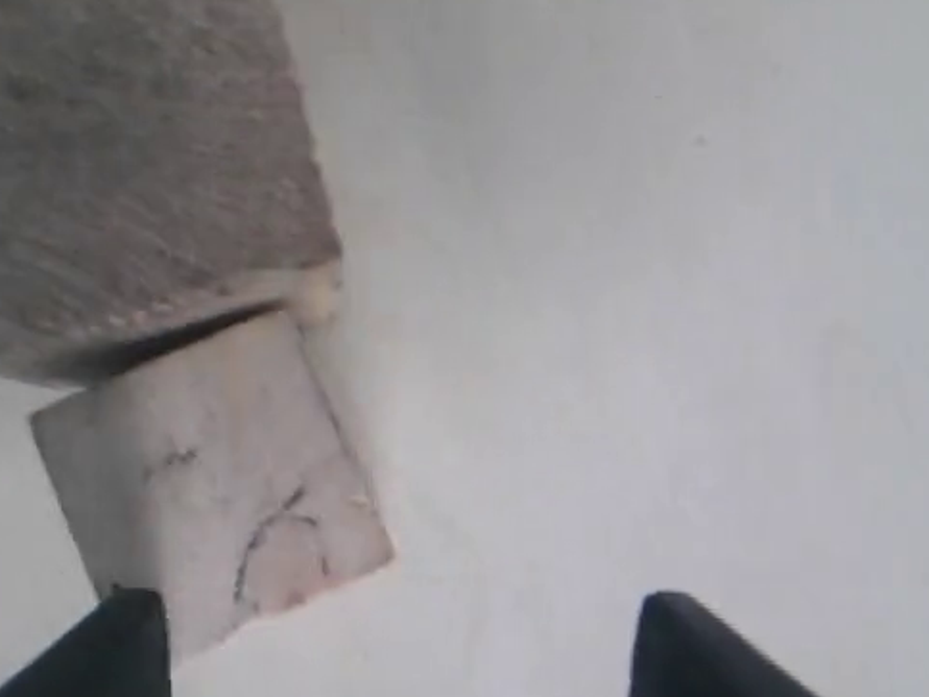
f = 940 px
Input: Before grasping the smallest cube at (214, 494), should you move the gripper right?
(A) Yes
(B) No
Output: B
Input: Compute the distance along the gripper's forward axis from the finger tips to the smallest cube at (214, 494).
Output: 0.5 in
